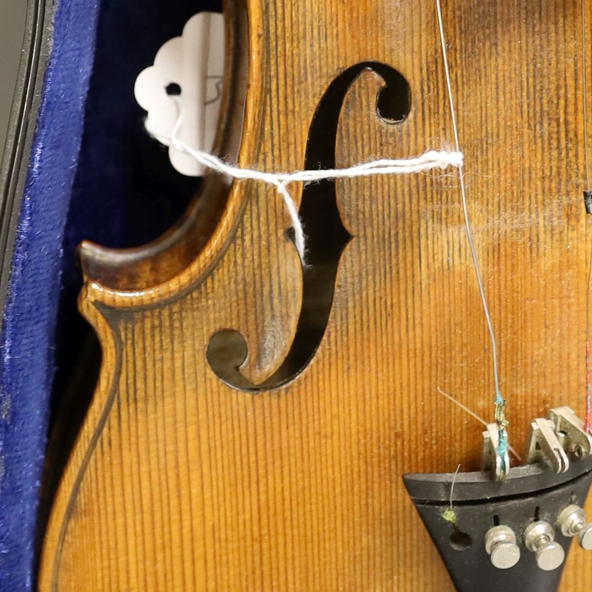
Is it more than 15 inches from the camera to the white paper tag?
Yes
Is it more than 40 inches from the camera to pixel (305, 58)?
No
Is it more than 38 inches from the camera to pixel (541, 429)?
No
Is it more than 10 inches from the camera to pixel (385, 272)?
Yes
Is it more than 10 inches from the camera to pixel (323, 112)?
Yes
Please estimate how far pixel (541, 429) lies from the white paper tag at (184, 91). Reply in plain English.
The Euclidean distance from pixel (541, 429) to the white paper tag at (184, 91) measures 4.8 inches.
